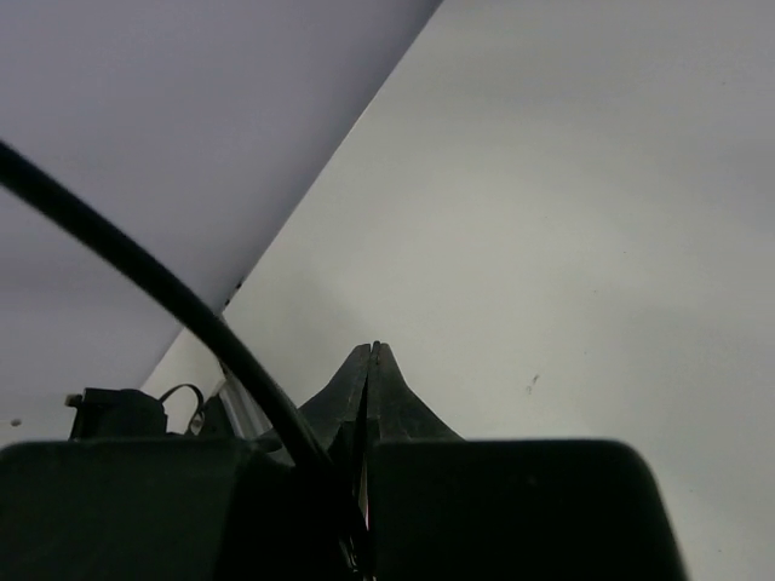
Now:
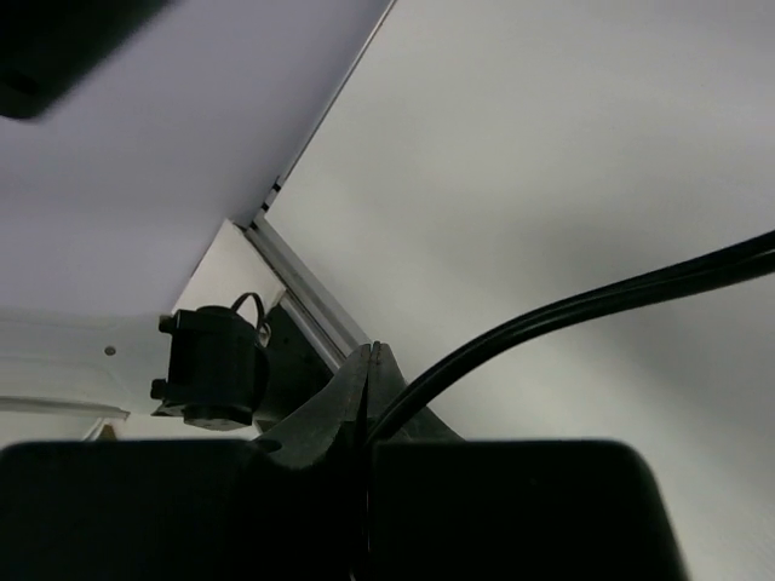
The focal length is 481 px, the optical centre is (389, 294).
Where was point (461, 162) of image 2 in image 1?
[368, 273]
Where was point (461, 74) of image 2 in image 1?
[379, 198]
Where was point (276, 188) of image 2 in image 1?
[238, 287]
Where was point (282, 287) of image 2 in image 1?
[223, 379]
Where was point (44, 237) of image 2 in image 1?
[24, 323]
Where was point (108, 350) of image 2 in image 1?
[14, 422]
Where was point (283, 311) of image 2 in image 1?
[220, 401]
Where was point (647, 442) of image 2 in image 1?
hidden
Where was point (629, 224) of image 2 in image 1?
[478, 333]
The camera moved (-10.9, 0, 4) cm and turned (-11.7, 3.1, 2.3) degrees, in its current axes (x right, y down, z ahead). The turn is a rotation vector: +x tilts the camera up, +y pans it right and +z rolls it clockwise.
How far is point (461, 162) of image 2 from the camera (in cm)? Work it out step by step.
Match in image 1: (368, 273)
Lens distortion: small
Without the rotation = (368, 273) rotated by (11.7, -3.1, -2.3) degrees = (338, 173)
Shift in x = 338 − 461 = -123 px
Pixels from centre = 338 − 389 = -51 px
Depth = (focal length × move right − pixels from centre × move ahead) ÷ shift = (481 × (-10.9) − (-51) × 4) ÷ (-123) = (-5242.9 − (-204)) ÷ (-123) = -5038.9 ÷ (-123) = 41.0 cm
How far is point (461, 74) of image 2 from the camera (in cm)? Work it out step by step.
Match in image 1: (379, 198)
Lens distortion: small
Without the rotation = (379, 198) rotated by (11.7, -3.1, -2.3) degrees = (345, 91)
Shift in x = 345 − 461 = -116 px
Pixels from centre = 345 − 389 = -44 px
Depth = (focal length × move right − pixels from centre × move ahead) ÷ shift = (481 × (-10.9) − (-44) × 4) ÷ (-116) = (-5242.9 − (-176)) ÷ (-116) = -5066.9 ÷ (-116) = 43.7 cm
